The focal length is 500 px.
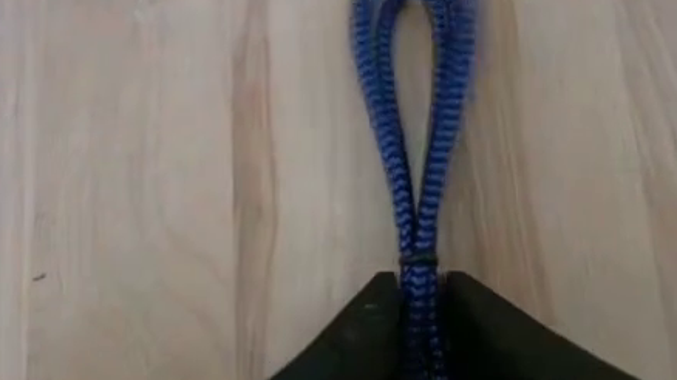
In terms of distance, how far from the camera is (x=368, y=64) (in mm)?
106

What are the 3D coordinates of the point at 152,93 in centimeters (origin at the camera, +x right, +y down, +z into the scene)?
(-4.1, -2.1, 11.6)

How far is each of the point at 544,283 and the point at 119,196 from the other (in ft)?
0.301

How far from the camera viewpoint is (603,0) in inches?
4.43

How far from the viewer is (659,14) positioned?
0.111 meters

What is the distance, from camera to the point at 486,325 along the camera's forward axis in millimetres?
77

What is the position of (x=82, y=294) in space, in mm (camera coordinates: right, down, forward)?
(-53, 22, 107)

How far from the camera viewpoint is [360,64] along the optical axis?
107mm

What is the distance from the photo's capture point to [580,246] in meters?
0.101

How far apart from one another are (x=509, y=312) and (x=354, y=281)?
0.033 m

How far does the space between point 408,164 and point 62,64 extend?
0.269 ft

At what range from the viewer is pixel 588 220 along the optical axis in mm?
102

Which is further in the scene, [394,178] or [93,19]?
[93,19]

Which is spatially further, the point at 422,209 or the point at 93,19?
the point at 93,19

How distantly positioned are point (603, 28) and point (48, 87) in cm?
12.6

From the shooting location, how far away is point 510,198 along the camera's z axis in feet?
0.335

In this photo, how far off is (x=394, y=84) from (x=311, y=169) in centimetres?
2.6

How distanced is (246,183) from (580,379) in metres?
0.075

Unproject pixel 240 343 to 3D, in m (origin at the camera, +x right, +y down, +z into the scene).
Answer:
(-0.020, 0.031, 0.102)

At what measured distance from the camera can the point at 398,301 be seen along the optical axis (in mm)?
89
